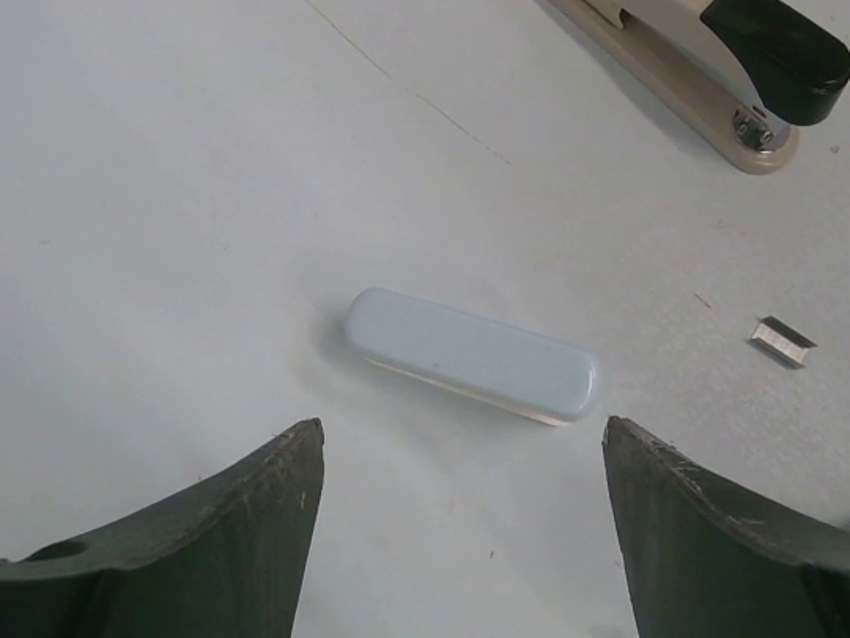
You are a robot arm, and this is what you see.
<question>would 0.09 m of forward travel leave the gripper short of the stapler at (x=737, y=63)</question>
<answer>Yes</answer>
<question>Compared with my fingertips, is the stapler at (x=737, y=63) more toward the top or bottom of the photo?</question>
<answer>Top</answer>
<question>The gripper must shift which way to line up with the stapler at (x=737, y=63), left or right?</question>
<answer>right</answer>
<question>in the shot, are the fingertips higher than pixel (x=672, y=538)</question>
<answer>Yes</answer>
